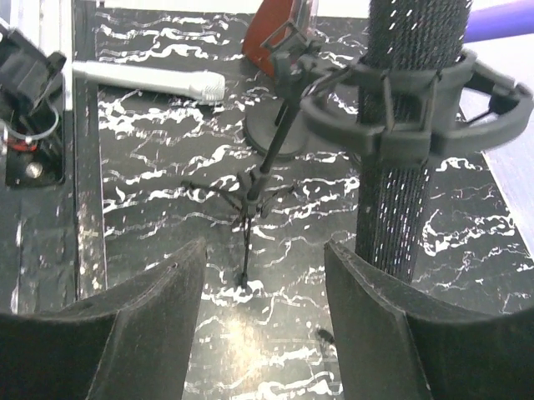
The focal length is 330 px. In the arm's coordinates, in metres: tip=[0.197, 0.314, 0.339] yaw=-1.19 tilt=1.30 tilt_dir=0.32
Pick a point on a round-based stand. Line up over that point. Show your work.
Round-based stand: at (260, 128)
Spot straight below the gripper: (212, 315)
Gap right in the picture ≈ 0.056 m
Gap up in the picture ≈ 0.292 m
Picture right, in the arm's axes = (cos(yaw), sin(yaw)) = (cos(-1.19), sin(-1.19)) = (0.372, -0.928)
Picture up, in the arm's axes = (-sin(yaw), cos(yaw)) = (0.928, 0.372)
Move = gap right × picture right + gap up × picture up = 0.056 × (0.372, -0.928) + 0.292 × (0.928, 0.372) = (0.292, 0.057) m
New position = tip + move = (0.197, 0.314) + (0.292, 0.057) = (0.489, 0.371) m
Length of the move = √(0.292² + 0.057²) = 0.298 m
Lined up to begin with (within 0.02 m)? 0.298 ≥ 0.02, so no
